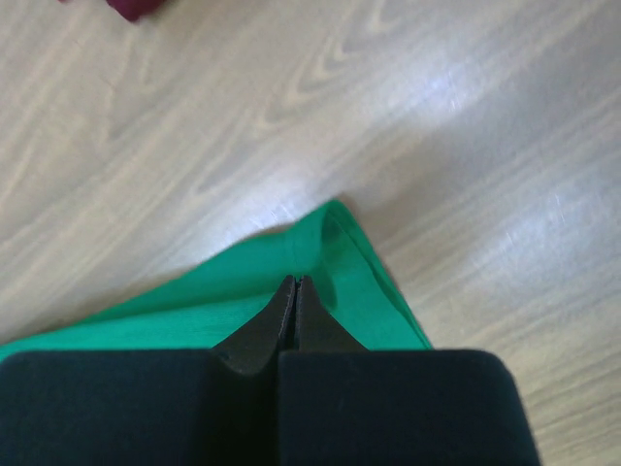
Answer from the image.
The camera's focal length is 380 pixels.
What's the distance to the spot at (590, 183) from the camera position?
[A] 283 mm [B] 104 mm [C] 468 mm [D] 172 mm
D

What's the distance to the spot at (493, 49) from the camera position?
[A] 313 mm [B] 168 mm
B

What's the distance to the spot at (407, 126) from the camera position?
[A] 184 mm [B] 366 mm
A

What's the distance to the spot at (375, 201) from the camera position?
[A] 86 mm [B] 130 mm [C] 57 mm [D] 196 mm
D

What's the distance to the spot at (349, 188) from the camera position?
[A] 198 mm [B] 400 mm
A

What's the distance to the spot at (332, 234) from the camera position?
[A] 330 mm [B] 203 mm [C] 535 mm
B

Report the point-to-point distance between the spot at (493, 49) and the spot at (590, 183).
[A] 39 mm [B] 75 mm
B

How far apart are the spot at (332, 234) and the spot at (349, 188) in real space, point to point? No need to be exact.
26 mm

